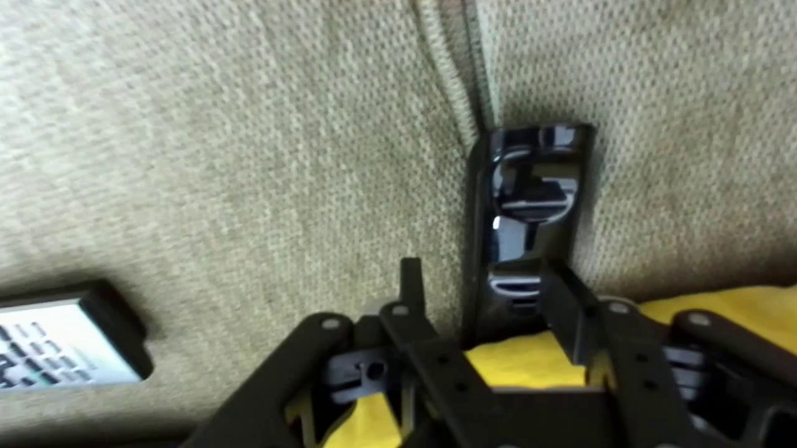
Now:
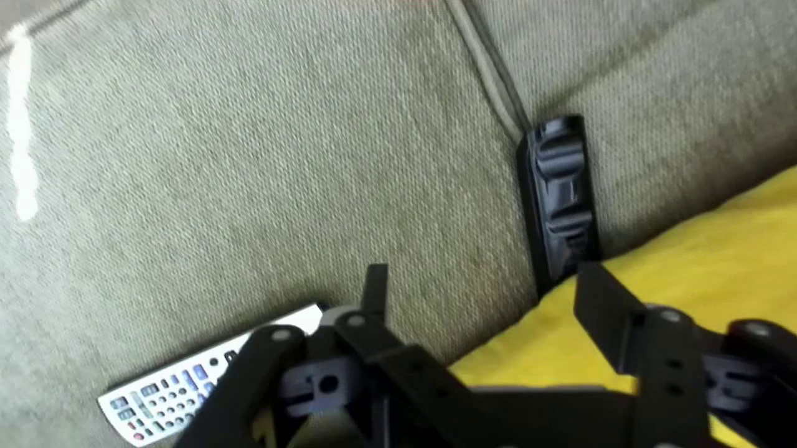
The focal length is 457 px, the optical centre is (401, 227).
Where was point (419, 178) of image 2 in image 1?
[272, 139]
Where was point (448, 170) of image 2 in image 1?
[323, 135]
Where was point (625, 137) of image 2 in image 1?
[628, 150]
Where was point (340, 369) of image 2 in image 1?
on the gripper
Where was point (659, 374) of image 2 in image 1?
on the gripper
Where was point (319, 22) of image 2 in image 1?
out of view
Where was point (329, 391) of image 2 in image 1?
on the gripper
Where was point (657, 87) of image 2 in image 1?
[714, 76]
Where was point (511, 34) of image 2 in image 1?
out of view
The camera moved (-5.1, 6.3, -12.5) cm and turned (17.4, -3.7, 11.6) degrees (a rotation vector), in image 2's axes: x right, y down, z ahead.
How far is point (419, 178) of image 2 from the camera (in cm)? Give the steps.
Match in image 1: (272, 139)
Lens distortion: small
Without the rotation = (272, 139) rotated by (-17.4, 3.7, -11.6) degrees = (303, 303)
Parallax in y = 303 - 178 = 125 px
Pixels from centre = 303 - 227 = 76 px
Depth = (focal length × move down - pixels from centre × move ahead) / parallax = (457 × 6.3 - 76 × (-12.5)) / 125 = (2879.1 - (-950)) / 125 = 3829.1 / 125 = 30.6 cm
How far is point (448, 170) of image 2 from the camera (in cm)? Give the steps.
Match in image 1: (323, 135)
Lens distortion: small
Without the rotation = (323, 135) rotated by (-17.4, 3.7, -11.6) degrees = (351, 289)
Parallax in y = 289 - 170 = 119 px
Pixels from centre = 289 - 227 = 62 px
Depth = (focal length × move down - pixels from centre × move ahead) / parallax = (457 × 6.3 - 62 × (-12.5)) / 119 = (2879.1 - (-775)) / 119 = 3654.1 / 119 = 30.7 cm
